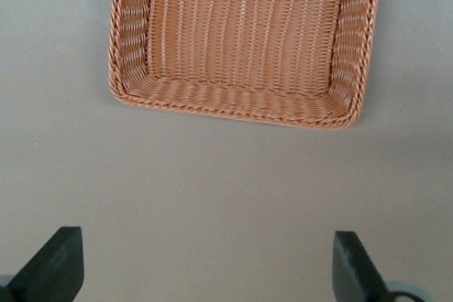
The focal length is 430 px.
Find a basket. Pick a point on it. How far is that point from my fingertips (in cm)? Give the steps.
Where the fingertips would meet: pixel (208, 254), depth ≈ 16.4 cm
Basket: pixel (240, 22), depth ≈ 61.9 cm
Ahead = object depth − fingertip depth = 61.9 − 16.4 = 45.5 cm
Right of the fingertips ≈ 1.7 cm
Down from the fingertips ≈ -16.4 cm
Distance = √(ahead² + right² + down²) = √(45.5² + 1.7² + (-16.4)²) = 48.4 cm
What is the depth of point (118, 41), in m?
0.578
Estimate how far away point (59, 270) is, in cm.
13.1
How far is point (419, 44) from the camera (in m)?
0.614
